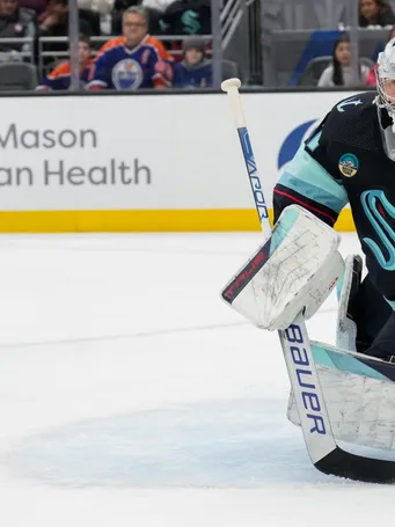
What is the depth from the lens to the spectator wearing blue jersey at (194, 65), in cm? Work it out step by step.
Edge pixels: (192, 37), (192, 88)
Physical span across the line of sight ≈ 28.9 cm
Apparent span = 88 - 37 = 51 px
Focal length ≈ 2790 px
Depth = focal length · physical span / apparent span = 2790 · 28.9 / 51 = 1581.0 cm
